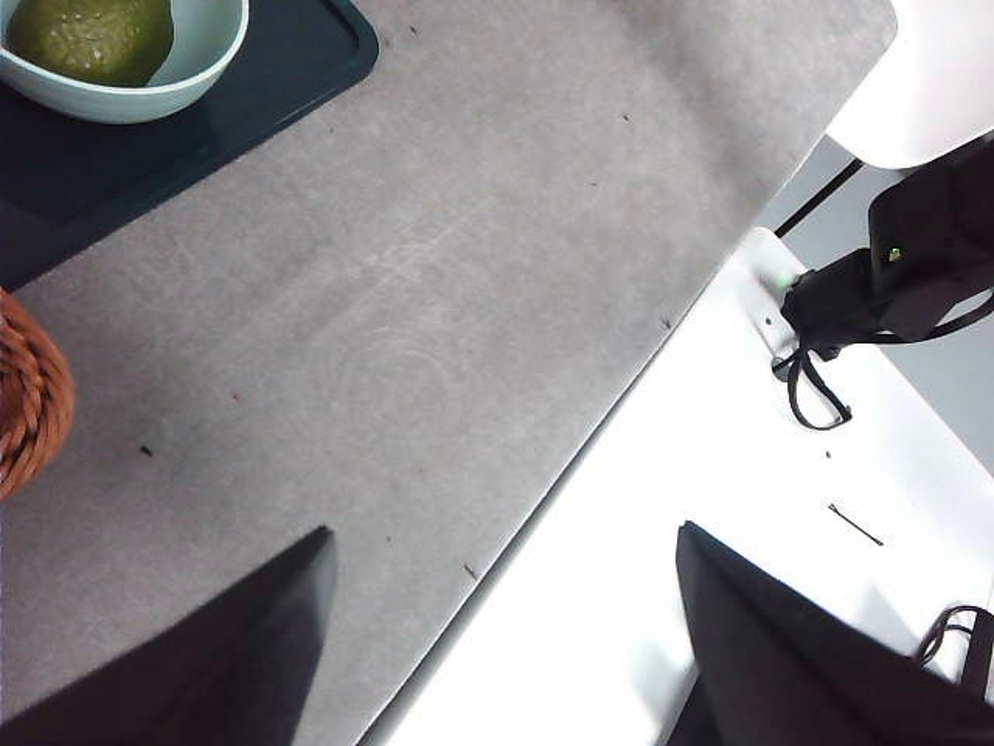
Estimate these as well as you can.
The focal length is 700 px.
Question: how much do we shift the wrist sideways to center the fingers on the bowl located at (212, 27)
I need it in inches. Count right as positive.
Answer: -5.7

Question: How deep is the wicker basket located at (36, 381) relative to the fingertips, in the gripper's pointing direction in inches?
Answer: 4.5

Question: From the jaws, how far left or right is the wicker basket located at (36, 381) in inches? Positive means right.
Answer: -6.2

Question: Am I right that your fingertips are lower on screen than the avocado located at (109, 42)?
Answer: yes

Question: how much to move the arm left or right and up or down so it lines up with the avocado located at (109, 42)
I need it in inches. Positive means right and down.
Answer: (-6.9, -3.9)

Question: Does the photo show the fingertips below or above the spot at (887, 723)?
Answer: above

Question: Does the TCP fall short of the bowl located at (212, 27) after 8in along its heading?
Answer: yes

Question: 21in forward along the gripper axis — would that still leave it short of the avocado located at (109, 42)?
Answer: no

